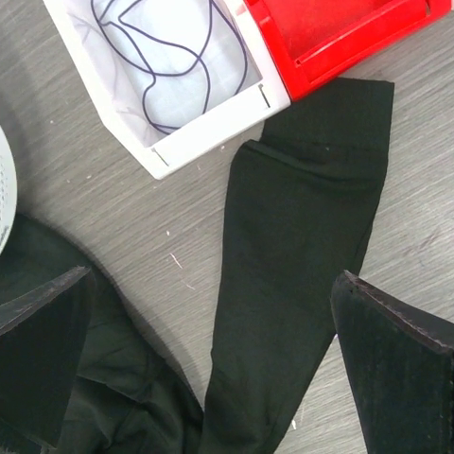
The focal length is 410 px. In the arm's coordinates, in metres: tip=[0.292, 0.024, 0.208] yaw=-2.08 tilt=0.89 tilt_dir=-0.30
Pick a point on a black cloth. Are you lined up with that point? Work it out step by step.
Black cloth: at (296, 247)
Going straight down, the gripper lands at: (272, 251)
Offset right in the image ≈ 0.019 m
Offset up in the image ≈ 0.004 m
Image right, in the arm's axes = (cos(yaw), sin(yaw)) = (cos(-2.08), sin(-2.08)) = (-0.487, -0.873)
Image up, in the arm's axes = (-sin(yaw), cos(yaw)) = (0.873, -0.487)
Move = offset right × image right + offset up × image up = 0.019 × (-0.487, -0.873) + 0.004 × (0.873, -0.487) = (-0.006, -0.019) m
New position = tip + move = (0.292, 0.024) + (-0.006, -0.019) = (0.286, 0.005) m
Length of the move = √((-0.006)² + (-0.019)²) = 0.01992 m
Lined up (within 0.02 m)? 0.01992 < 0.02, so yes
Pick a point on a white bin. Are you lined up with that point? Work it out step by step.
White bin: at (201, 143)
Going straight down, the gripper lands at: (272, 251)
Offset right in the image ≈ -0.051 m
Offset up in the image ≈ 0.084 m
Image right, in the arm's axes = (cos(yaw), sin(yaw)) = (cos(-2.08), sin(-2.08)) = (-0.487, -0.873)
Image up, in the arm's axes = (-sin(yaw), cos(yaw)) = (0.873, -0.487)
Move = offset right × image right + offset up × image up = -0.051 × (-0.487, -0.873) + 0.084 × (0.873, -0.487) = (0.098, 0.004) m
New position = tip + move = (0.292, 0.024) + (0.098, 0.004) = (0.390, 0.028) m
Length of the move = √(0.098² + 0.004²) = 0.098 m
Lined up (within 0.02 m)? 0.098 ≥ 0.02, so no
